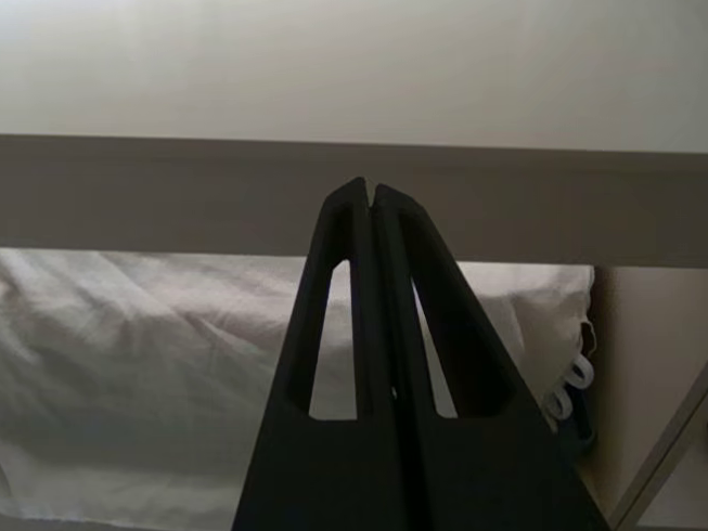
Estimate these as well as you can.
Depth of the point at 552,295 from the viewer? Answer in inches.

Estimated at 28.7 in.

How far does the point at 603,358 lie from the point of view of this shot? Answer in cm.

I'd say 78.0 cm.

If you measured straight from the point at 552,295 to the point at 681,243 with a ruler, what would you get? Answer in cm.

Close to 25.5 cm.

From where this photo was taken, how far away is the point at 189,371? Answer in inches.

Around 29.4 in.

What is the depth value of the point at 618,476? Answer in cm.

Maybe 76.2 cm.

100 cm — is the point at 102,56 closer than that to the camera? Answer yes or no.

yes

